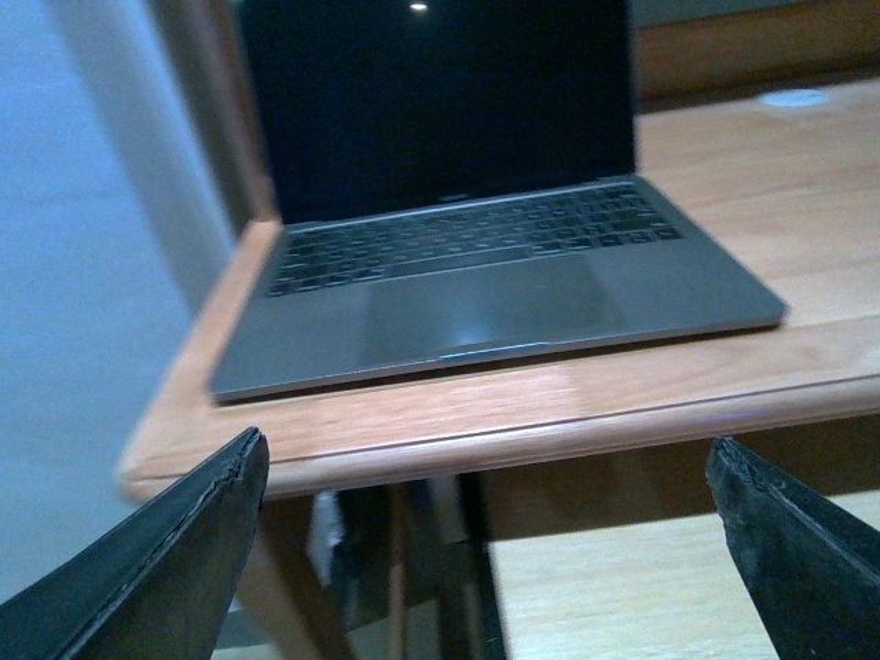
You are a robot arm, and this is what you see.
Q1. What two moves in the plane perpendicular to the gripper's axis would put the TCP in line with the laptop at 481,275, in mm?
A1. right: 18 mm, down: 70 mm

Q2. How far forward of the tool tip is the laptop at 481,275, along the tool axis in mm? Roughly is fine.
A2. approx. 242 mm

